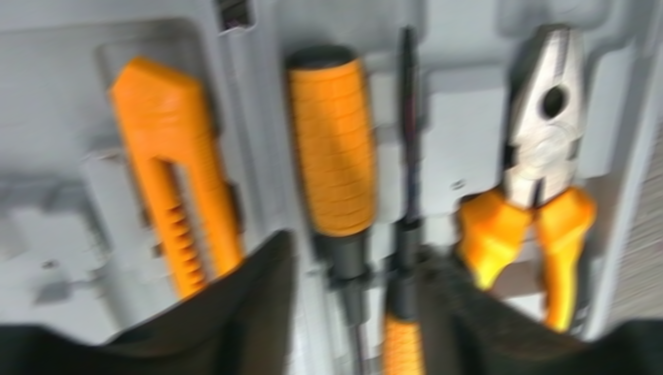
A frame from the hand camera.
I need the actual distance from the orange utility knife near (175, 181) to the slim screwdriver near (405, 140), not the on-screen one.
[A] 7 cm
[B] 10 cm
[A]
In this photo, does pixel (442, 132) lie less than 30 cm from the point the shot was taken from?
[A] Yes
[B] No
[A]
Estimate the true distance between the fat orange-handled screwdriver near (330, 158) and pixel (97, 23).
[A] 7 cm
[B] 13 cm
[A]
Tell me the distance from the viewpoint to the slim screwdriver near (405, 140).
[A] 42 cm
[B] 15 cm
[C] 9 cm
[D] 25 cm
[B]
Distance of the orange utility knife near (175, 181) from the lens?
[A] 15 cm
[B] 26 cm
[A]
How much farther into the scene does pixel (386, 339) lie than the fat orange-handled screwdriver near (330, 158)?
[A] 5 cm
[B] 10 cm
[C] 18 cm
[A]
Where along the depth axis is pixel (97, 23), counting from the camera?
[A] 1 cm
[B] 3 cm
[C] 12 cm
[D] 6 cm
[C]
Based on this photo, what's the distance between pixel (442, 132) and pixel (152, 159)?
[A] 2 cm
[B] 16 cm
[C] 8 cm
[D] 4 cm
[C]
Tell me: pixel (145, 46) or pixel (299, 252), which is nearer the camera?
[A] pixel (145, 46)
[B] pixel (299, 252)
[A]
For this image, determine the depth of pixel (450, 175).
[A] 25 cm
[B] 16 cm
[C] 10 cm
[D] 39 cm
[B]
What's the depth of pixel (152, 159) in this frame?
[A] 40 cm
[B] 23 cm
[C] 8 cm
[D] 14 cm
[D]
